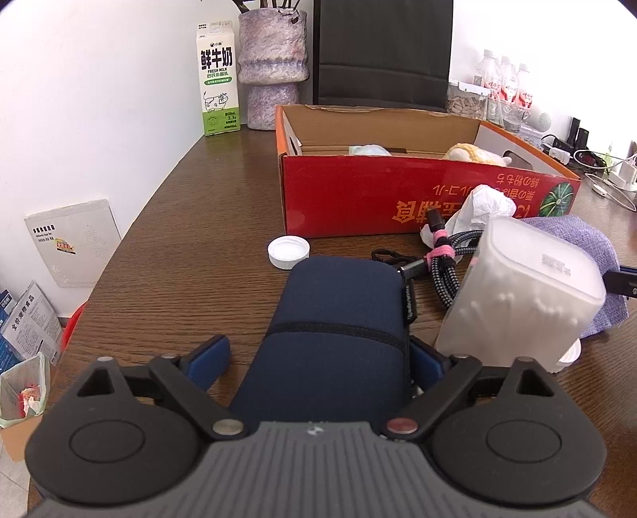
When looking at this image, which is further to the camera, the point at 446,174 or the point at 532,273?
the point at 446,174

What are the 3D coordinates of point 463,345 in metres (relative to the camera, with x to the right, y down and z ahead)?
(0.070, 0.037, 0.126)

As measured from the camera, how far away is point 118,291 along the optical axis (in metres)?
0.193

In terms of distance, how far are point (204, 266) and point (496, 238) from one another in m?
0.194

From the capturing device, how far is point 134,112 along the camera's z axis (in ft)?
1.760

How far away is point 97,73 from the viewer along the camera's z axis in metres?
0.447

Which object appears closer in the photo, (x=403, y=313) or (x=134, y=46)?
(x=403, y=313)

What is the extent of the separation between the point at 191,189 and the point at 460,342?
12.54 inches

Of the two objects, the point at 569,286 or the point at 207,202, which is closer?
the point at 569,286

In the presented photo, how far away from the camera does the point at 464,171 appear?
0.677ft

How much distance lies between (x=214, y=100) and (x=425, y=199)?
0.455 m

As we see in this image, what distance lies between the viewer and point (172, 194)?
315 mm

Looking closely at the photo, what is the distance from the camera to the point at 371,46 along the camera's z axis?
42.3 cm

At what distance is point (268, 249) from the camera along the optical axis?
0.700 ft

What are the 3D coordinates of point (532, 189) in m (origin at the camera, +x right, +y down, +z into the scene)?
(0.208, -0.074, 0.224)

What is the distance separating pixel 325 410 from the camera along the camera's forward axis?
9.4cm

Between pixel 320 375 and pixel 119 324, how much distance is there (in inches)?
5.91

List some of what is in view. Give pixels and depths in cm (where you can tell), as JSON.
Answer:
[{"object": "frosted cotton-swab box", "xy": [526, 291], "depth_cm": 9.3}, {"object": "braided cable", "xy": [440, 262]}, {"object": "milk carton", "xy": [218, 80], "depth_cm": 45.1}, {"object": "vase", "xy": [274, 67], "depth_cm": 42.6}, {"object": "open red cardboard box", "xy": [358, 191], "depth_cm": 21.2}, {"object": "navy pouch", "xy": [338, 318], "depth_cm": 12.8}]
